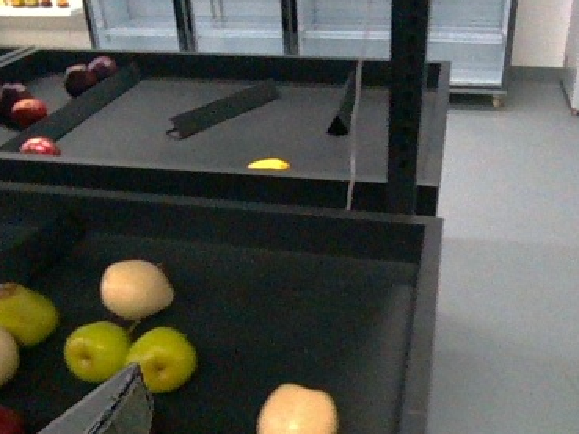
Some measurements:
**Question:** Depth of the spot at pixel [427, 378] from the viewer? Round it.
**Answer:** 25 in

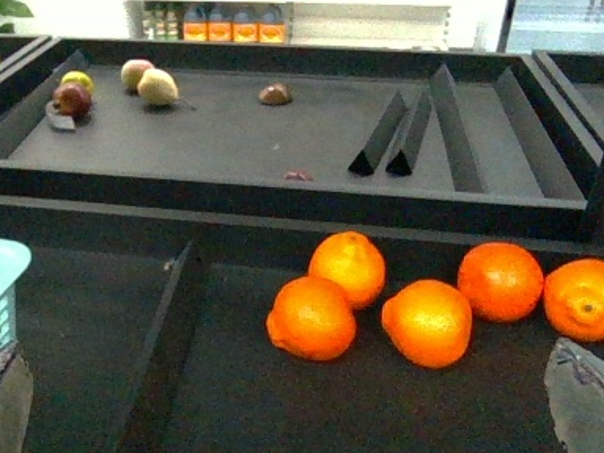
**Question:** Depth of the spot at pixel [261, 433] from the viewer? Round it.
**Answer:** 25 in

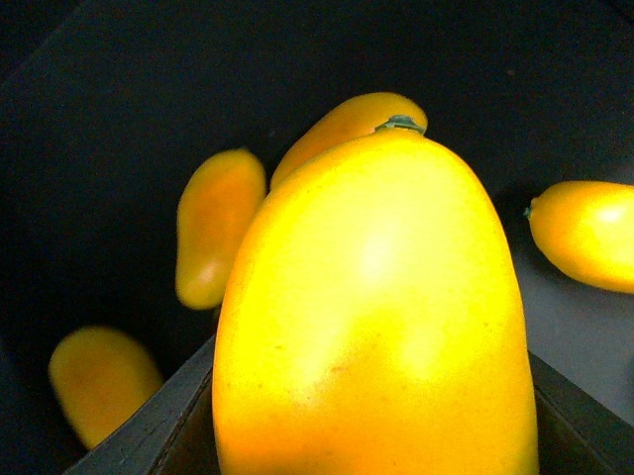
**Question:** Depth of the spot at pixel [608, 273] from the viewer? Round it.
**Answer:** 8 in

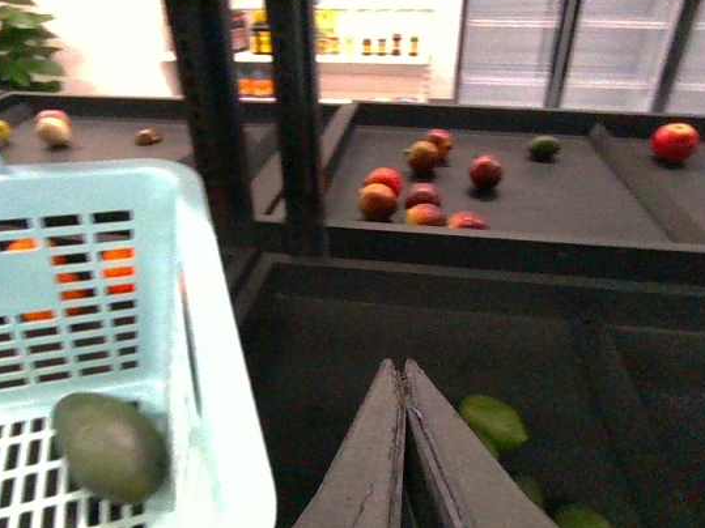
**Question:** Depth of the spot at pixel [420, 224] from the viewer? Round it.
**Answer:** 38 in

